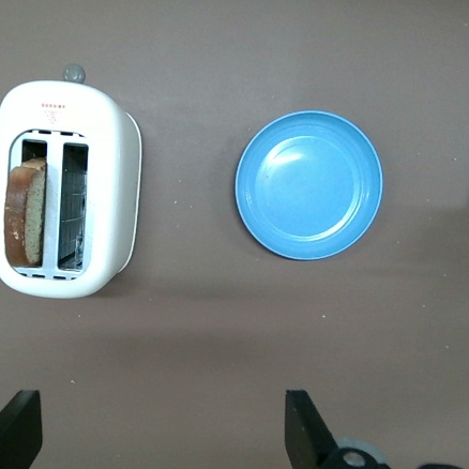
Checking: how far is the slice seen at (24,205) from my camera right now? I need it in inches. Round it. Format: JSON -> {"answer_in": 15}
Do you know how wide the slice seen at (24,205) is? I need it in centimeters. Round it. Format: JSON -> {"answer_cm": 4}
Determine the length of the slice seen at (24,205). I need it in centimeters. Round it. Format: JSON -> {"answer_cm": 10}
